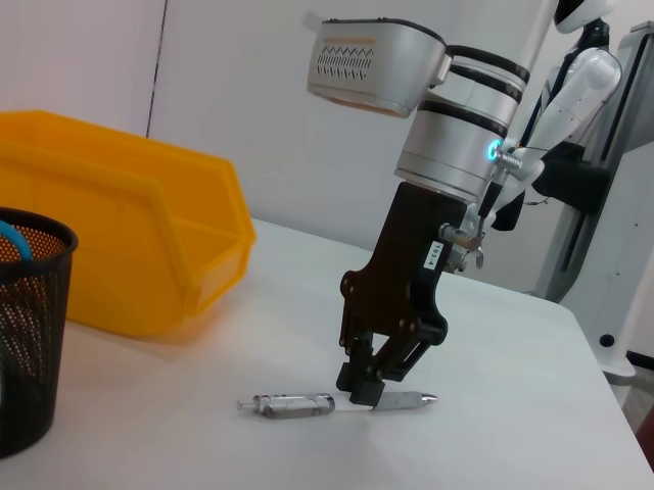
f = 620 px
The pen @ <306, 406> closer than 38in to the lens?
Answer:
yes
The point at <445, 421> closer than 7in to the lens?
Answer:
no
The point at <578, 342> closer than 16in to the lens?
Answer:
no
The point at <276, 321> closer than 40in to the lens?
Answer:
yes
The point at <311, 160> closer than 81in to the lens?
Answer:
yes
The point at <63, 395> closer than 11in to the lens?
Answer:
no
